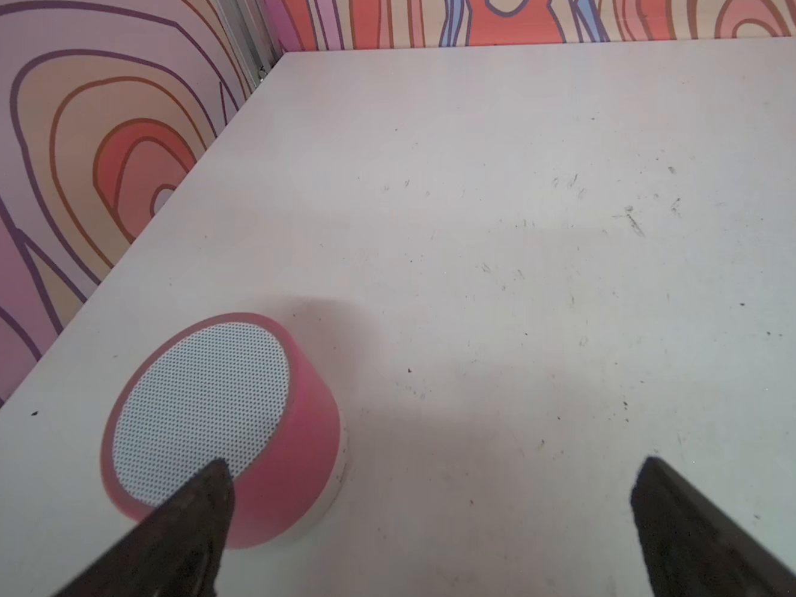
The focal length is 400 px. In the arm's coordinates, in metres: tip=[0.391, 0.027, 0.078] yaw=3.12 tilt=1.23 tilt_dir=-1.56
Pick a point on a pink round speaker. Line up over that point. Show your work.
Pink round speaker: pixel (229, 396)
Where the gripper would land: (445, 551)
Gap right in the image: about -0.063 m
Gap up in the image: about 0.031 m
Image right, in the arm's axes = (cos(yaw), sin(yaw)) = (cos(3.12), sin(3.12)) = (-1.000, 0.022)
Image up, in the arm's axes = (-sin(yaw), cos(yaw)) = (-0.022, -1.000)
Move = gap right * image right + gap up * image up = -0.063 * (-1.000, 0.022) + 0.031 * (-0.022, -1.000) = (0.062, -0.032) m
New position = tip + move = (0.391, 0.027) + (0.062, -0.032) = (0.453, -0.005) m
Distance to move = sqrt(0.062^2 + (-0.032)^2) = 0.070 m
Lined up to begin with (within 0.02 m)? 0.070 >= 0.02, so no
